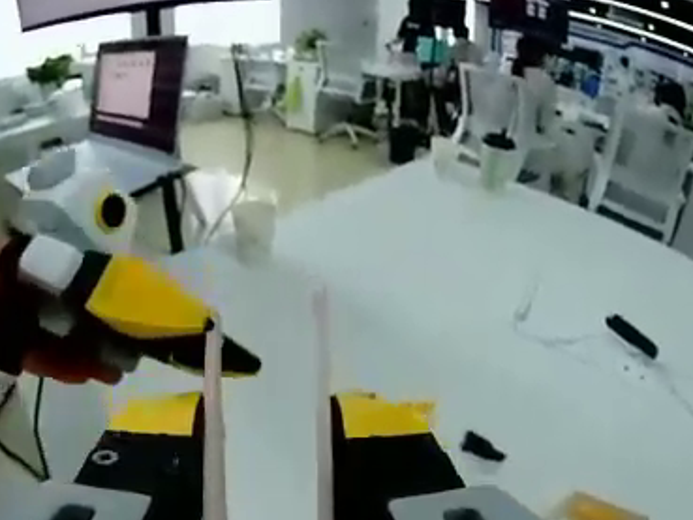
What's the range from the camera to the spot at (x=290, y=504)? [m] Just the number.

0.315

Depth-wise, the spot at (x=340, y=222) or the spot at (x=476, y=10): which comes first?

spot at (x=340, y=222)

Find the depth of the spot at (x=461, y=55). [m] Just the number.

3.473

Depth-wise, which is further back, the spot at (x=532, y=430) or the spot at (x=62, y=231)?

spot at (x=532, y=430)

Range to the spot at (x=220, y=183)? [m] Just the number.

2.780

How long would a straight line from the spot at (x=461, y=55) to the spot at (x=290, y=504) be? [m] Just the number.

4.045

